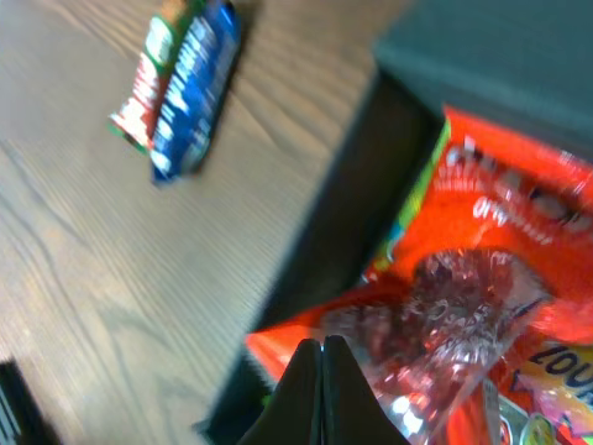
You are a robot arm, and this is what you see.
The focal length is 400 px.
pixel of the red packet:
(505,284)
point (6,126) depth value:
54.6 cm
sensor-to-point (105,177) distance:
39.4 cm
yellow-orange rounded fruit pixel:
no yellow-orange rounded fruit in this image
